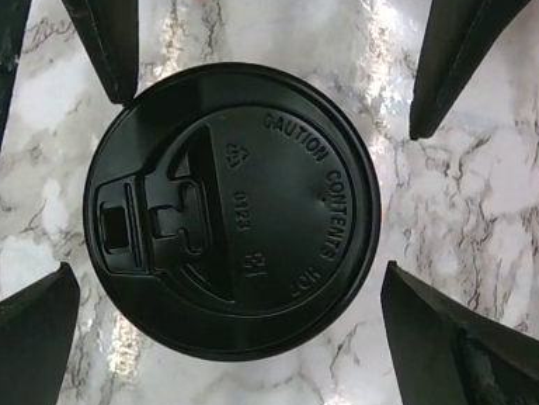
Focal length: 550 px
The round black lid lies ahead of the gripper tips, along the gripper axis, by 21mm.
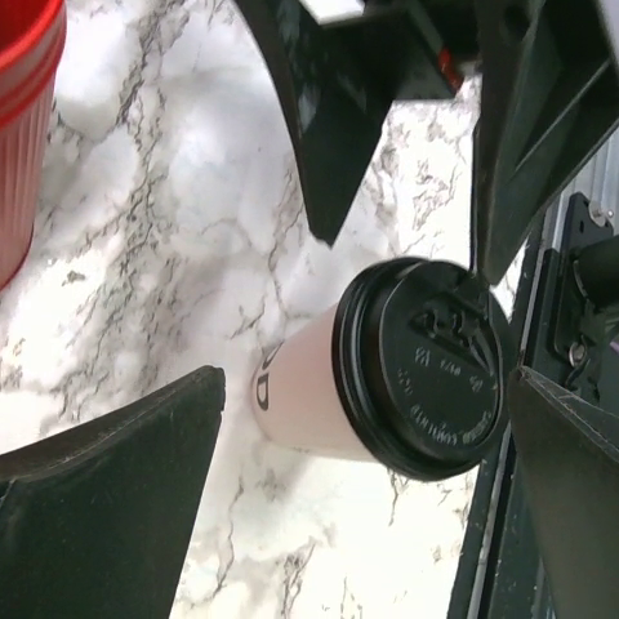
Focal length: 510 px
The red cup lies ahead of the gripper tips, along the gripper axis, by 23mm.
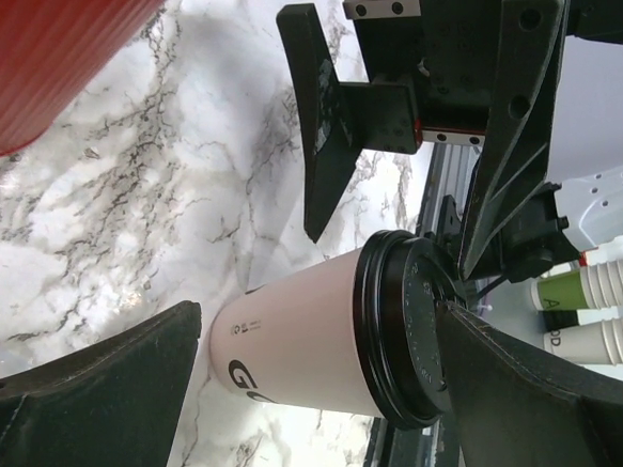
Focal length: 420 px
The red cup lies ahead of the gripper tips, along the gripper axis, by 38mm.
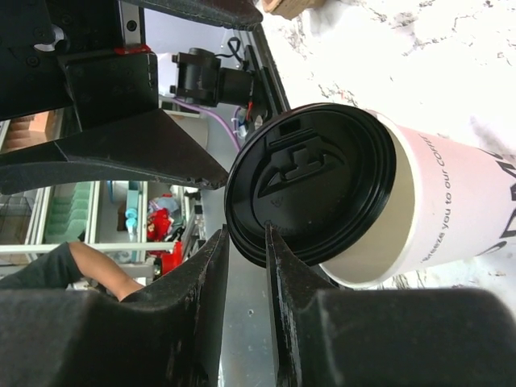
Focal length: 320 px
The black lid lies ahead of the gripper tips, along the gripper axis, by 26mm.
